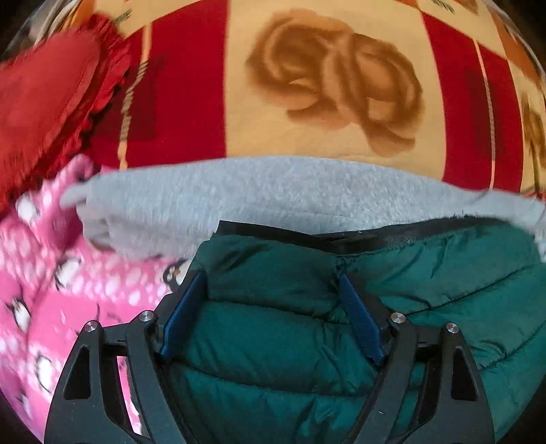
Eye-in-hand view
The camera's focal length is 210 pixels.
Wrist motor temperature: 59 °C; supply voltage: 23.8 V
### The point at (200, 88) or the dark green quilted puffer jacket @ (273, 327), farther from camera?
My answer is the point at (200, 88).

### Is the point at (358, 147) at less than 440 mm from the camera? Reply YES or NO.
YES

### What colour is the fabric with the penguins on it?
Pink with white spots

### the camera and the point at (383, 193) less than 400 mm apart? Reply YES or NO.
YES

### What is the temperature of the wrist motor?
59 °C

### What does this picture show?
A gripper with two black fingers is over a dark green quilted garment, with grey cloth, pink penguin-patterned fabric and a red and tan rose-patterned textile behind it.

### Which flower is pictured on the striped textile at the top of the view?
It is a rose.

